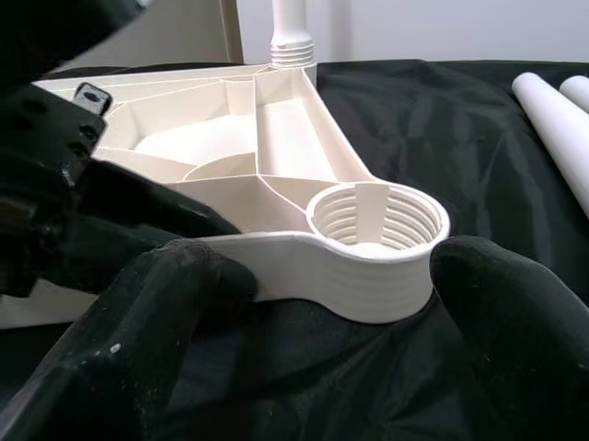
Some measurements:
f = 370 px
Between the point at [553, 209] and the point at [523, 136], the lens is nearest to the point at [553, 209].
The distance from the point at [523, 136] to the point at [579, 77] is 131 mm.
From the point at [583, 160] to the point at [163, 364] it is 221 mm.
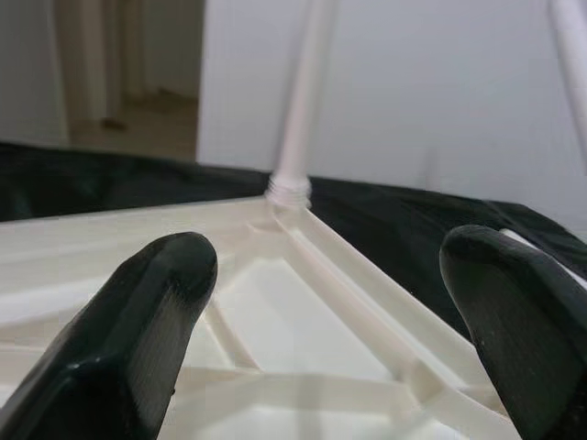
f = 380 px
Between the point at [267, 297] and the point at [423, 381], the lens is nearest to the point at [423, 381].
The distance from the point at [545, 328] to the point at [402, 379] is 242 mm.
From the point at [267, 297] to the point at [276, 290] it is 14 mm.
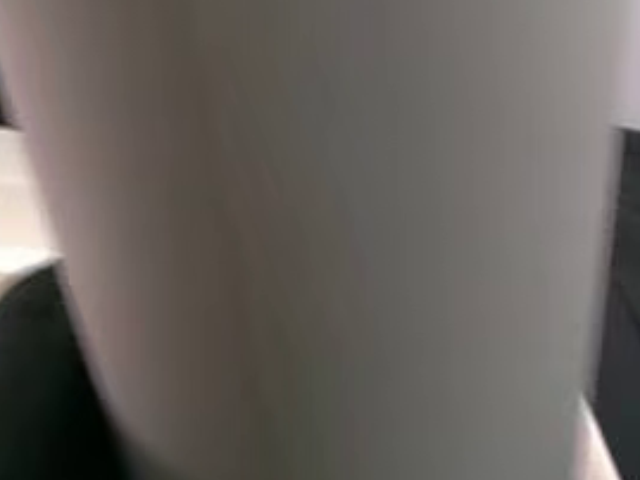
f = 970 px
The distance from the point at [427, 70] to the point at [77, 307] is 31 mm.
From the point at [82, 400] to the point at [36, 426] it is 4 mm.
